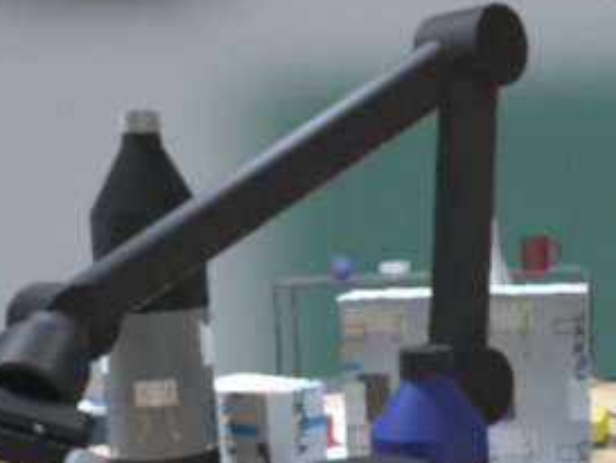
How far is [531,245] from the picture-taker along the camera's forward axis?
2842 mm

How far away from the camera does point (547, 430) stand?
0.816m

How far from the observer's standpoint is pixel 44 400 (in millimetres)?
618

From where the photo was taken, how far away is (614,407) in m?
1.111

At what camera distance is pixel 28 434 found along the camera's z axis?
1.952ft

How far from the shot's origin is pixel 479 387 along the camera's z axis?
691 mm

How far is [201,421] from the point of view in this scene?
0.855 m

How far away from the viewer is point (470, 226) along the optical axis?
2.313 feet
